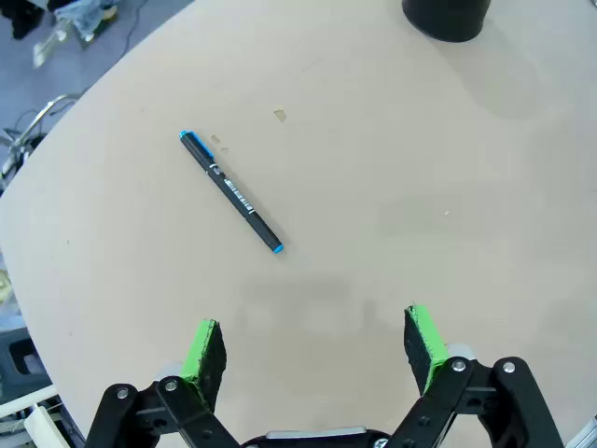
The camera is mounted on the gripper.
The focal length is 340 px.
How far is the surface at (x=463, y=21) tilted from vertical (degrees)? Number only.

1

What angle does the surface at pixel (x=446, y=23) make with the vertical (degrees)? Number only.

1

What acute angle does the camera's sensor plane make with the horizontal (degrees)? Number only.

12

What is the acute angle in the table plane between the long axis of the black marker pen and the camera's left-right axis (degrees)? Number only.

49

